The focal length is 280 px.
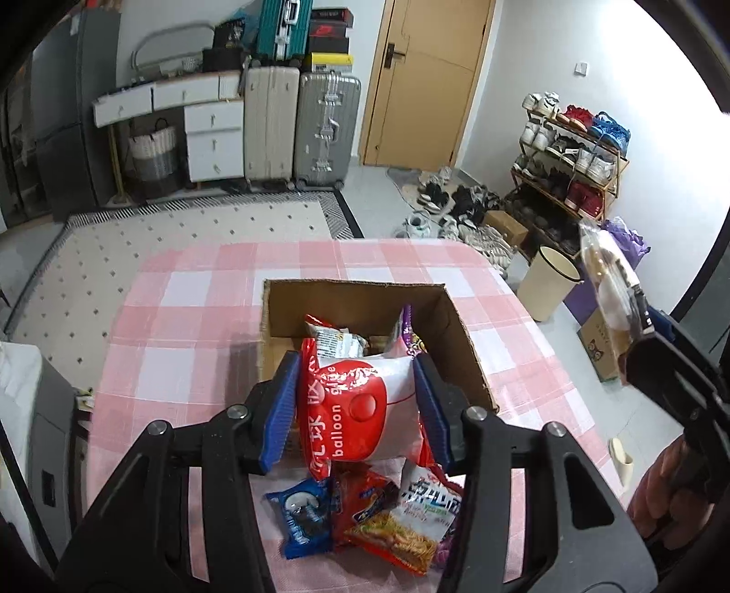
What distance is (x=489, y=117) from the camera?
1939mm

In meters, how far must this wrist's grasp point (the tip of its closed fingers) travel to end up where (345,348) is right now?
0.161

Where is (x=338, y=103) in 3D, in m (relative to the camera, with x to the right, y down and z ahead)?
(-0.110, -1.034, 1.353)

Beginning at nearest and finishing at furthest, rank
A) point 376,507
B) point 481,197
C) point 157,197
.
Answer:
point 376,507
point 157,197
point 481,197

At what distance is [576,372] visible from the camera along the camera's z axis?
37.08 inches

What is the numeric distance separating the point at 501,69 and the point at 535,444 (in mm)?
2724

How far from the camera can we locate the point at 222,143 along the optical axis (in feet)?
4.368

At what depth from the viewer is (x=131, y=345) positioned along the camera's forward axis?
0.943 feet

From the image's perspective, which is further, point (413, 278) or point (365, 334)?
point (413, 278)

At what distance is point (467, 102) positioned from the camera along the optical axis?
2.001 m

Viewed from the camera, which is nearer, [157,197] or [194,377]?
[194,377]

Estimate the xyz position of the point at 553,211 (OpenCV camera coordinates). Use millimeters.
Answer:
(1225, -463, 1412)

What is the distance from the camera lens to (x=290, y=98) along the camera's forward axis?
1267 millimetres

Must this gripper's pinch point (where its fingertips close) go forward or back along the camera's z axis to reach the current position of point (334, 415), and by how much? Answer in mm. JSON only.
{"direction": "back", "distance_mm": 31}

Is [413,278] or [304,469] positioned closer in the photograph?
[304,469]

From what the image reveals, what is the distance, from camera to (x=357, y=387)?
105mm

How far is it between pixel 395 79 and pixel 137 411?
2387 millimetres

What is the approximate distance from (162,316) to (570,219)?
6.326ft

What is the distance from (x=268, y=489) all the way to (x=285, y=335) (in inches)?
7.44

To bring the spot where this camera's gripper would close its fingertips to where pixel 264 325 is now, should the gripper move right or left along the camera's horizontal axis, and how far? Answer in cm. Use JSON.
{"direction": "left", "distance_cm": 8.2}

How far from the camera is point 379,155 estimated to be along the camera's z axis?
7.229 feet

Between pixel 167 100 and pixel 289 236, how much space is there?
110.4cm

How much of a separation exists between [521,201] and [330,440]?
1.903 m

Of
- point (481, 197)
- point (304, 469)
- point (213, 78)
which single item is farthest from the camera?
point (481, 197)

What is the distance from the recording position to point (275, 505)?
20.2 cm

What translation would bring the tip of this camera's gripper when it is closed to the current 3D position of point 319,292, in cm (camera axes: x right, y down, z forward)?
(-4.0, -2.8, 16.2)

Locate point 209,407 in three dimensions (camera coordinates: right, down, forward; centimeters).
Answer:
(-16.8, 13.7, 26.3)
